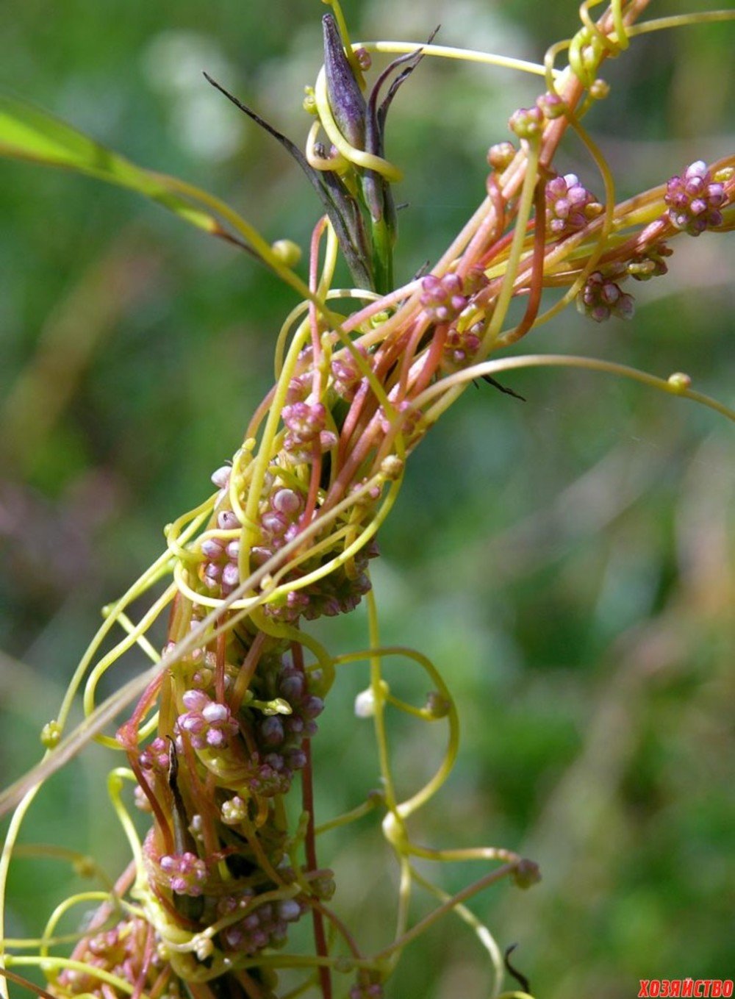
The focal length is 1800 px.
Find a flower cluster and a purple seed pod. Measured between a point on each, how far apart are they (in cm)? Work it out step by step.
Flower cluster: at (259, 923), depth ≈ 16.7 cm
Purple seed pod: at (342, 86), depth ≈ 15.6 cm
Offset in the image plane ≈ 7.6 cm
Depth offset = 16.7 - 15.6 = 1.1 cm
Straight-line distance = √(offset in the image plane² + depth offset²) = √(7.6² + 1.1²) = 7.7 cm
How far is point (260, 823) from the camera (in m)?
0.162
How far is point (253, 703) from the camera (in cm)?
16.0
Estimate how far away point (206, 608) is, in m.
0.160
